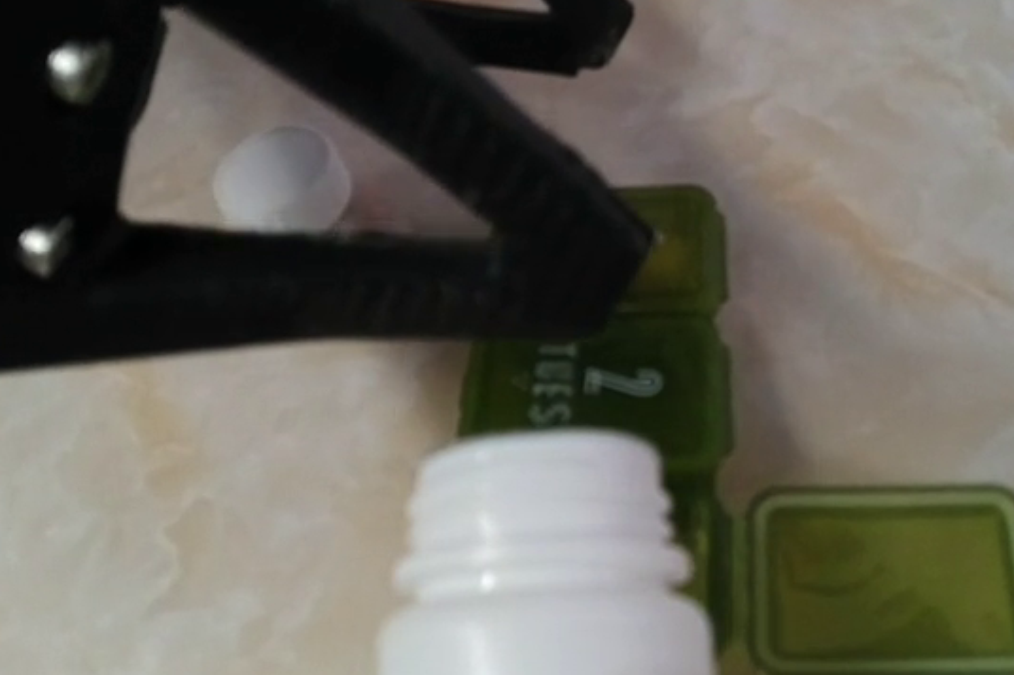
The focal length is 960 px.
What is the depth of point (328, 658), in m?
0.151
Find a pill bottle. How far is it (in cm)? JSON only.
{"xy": [545, 587], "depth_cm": 8.3}
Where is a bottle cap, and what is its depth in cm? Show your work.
Pixel: (280, 178)
Endpoints: (212, 178), (350, 178)
Span in the image = 350 − 212 = 138 px
True span ≈ 3.3 cm
Distance from the camera = focal length × true span ÷ span in the image = 960 × 3.3 ÷ 138 = 23.0 cm
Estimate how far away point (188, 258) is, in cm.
10.6
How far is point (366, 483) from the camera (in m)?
0.172
